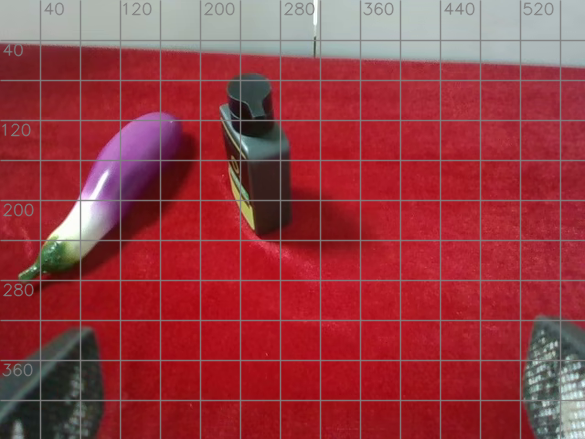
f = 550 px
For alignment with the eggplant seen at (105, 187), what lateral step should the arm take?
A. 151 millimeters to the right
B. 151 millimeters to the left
B. 151 millimeters to the left
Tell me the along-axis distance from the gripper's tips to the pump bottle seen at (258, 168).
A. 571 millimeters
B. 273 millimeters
B. 273 millimeters
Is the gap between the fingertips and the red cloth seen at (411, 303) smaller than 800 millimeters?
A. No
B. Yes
B. Yes
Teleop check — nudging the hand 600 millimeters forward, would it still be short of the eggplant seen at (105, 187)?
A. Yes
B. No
B. No
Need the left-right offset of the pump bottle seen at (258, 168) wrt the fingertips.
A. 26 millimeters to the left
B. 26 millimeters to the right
A. 26 millimeters to the left
